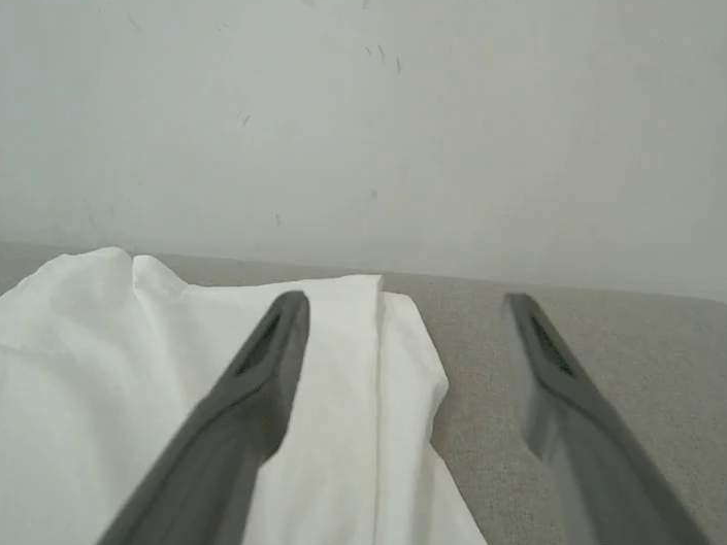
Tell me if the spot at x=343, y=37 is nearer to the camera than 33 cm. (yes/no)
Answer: No.
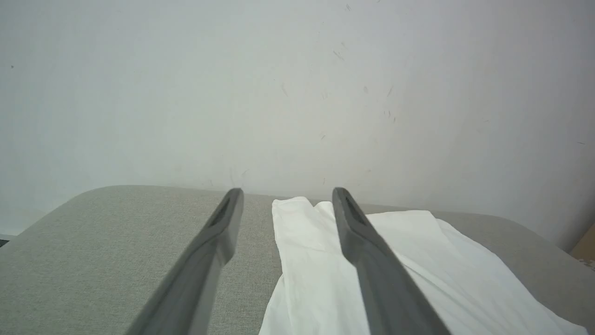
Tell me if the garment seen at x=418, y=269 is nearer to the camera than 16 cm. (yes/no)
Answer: No.
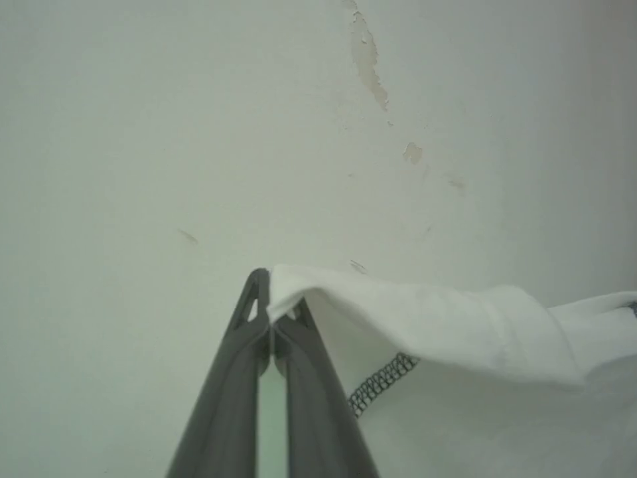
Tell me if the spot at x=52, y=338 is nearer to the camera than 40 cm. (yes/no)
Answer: Yes.
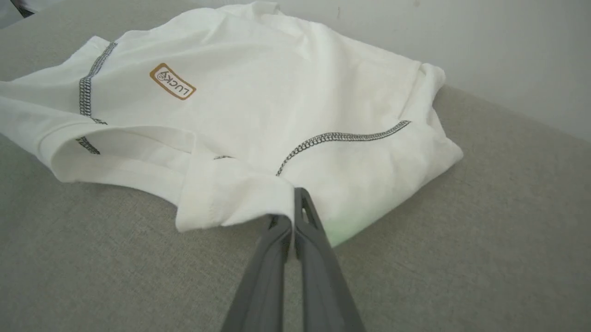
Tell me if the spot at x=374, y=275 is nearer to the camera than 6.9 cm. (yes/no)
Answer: No.
